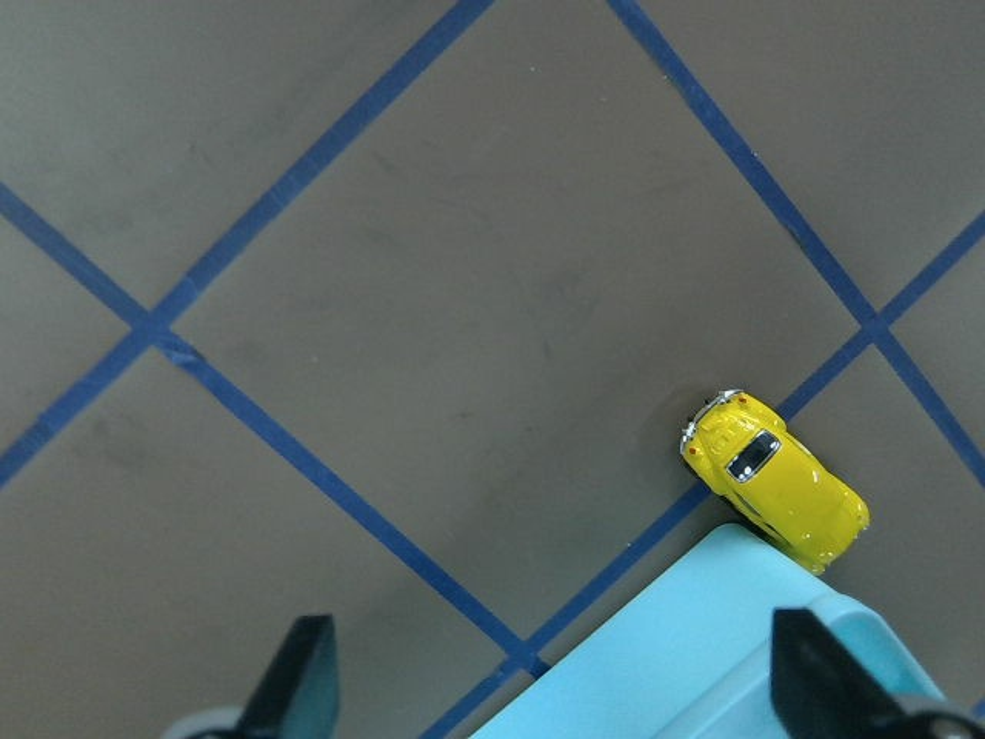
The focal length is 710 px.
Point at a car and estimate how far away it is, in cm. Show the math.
Pixel: (741, 447)
Opposite edges: (701, 409), (843, 551)
Apparent span = √((843 − 701)² + (551 − 409)²) = 201 px
Actual span ≈ 9.9 cm
Distance = focal length × actual span / apparent span = 710 × 9.9 / 201 = 35.0 cm
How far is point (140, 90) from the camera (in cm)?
28.2
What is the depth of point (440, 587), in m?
0.349
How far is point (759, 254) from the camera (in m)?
0.333
